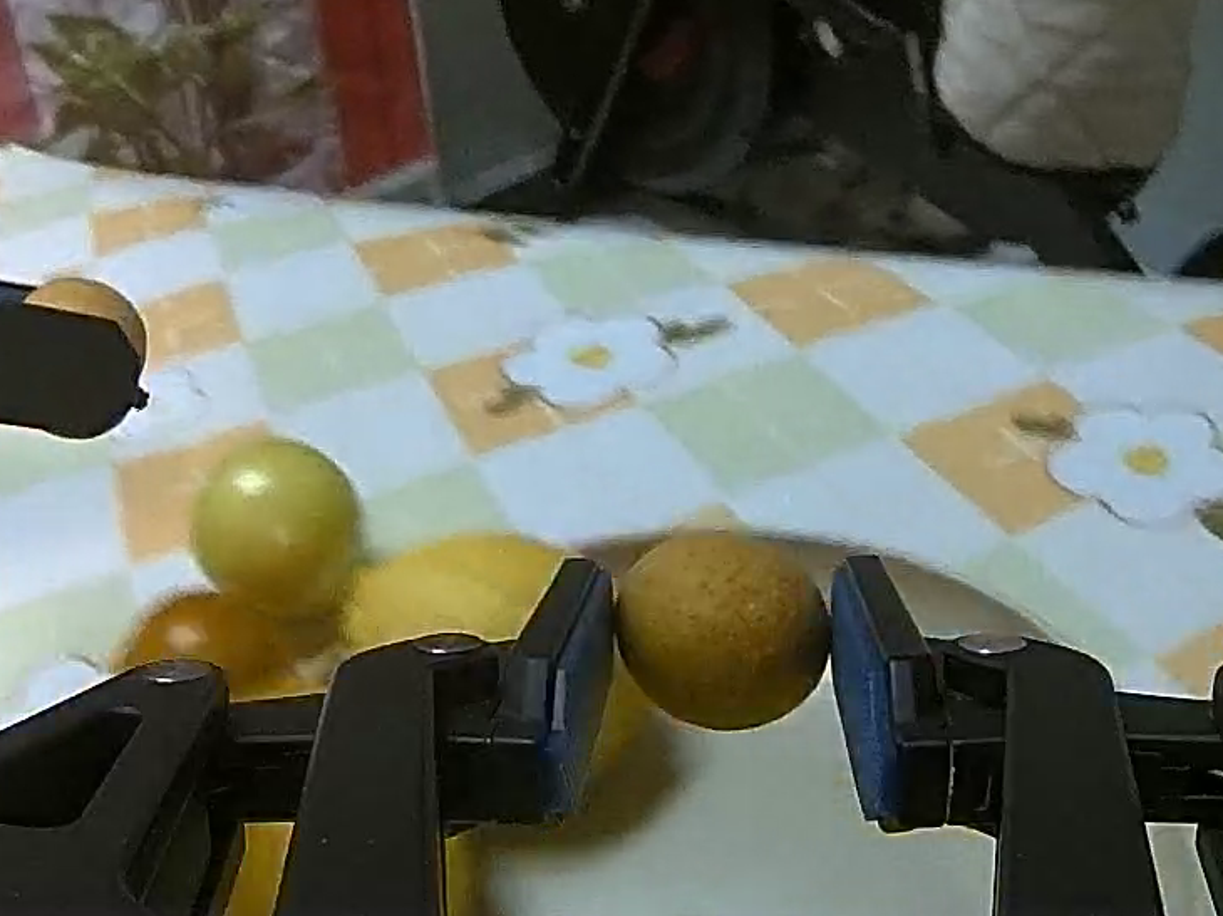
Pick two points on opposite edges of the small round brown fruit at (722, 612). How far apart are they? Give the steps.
Actual size ≈ 2.3 cm
Opposite edges: (722, 531), (722, 730)
Size in pixels = 730 − 531 = 199 px
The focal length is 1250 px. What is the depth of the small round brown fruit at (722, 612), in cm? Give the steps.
Distance from the camera = focal length × actual size ÷ size in pixels = 1250 × 2.3 ÷ 199 = 14.4 cm
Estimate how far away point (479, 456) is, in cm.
36.5
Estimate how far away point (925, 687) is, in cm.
10.5
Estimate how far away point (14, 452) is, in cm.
37.8
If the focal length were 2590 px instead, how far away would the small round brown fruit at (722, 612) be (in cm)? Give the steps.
Distance from the camera = focal length × actual size ÷ size in pixels = 2590 × 2.3 ÷ 199 = 29.9 cm
